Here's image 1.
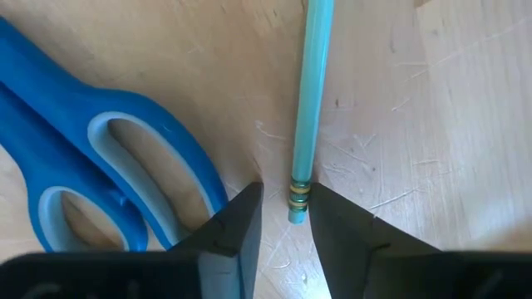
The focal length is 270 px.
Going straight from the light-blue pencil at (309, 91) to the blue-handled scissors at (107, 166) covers 7.5 cm.
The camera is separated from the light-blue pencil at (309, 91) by 8.5 cm.
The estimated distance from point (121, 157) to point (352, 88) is 8.4 cm.
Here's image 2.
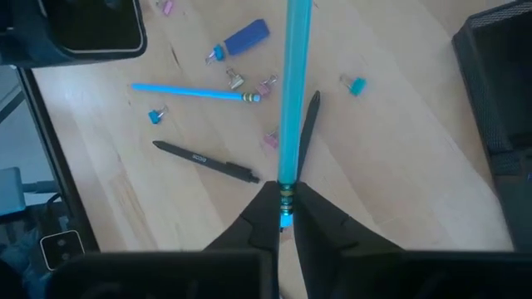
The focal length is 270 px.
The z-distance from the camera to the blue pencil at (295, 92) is 8.6 cm.
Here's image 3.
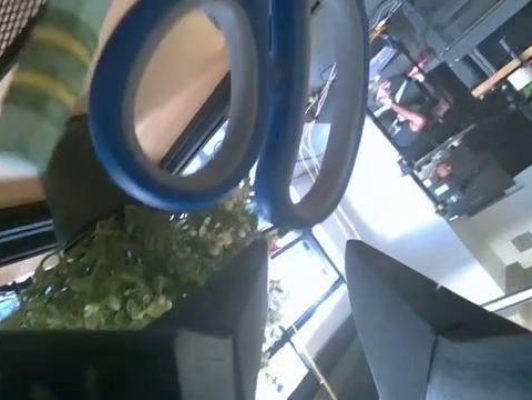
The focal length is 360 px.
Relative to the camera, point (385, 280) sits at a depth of 7.8 cm.
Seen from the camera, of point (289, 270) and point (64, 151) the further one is point (289, 270).
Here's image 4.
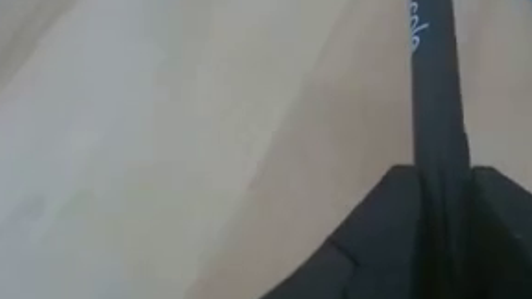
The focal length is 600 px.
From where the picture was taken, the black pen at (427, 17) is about 12.4 cm away.
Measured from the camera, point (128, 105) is 19.2 cm away.
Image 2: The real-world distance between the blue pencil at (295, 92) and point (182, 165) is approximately 26.2 cm.
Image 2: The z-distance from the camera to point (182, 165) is 32.2 cm.
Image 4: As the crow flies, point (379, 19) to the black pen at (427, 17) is 6.4 cm.
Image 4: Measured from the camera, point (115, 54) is 20.7 cm away.
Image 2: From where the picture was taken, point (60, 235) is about 37.4 cm away.
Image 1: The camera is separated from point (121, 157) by 9.7 cm.
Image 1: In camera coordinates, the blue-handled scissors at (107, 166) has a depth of 9.6 cm.
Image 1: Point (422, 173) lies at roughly 10.1 cm from the camera.
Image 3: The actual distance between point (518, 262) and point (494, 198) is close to 130.3 cm.
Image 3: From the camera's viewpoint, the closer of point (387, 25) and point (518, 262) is point (387, 25).
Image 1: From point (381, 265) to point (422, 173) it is 6.1 cm.
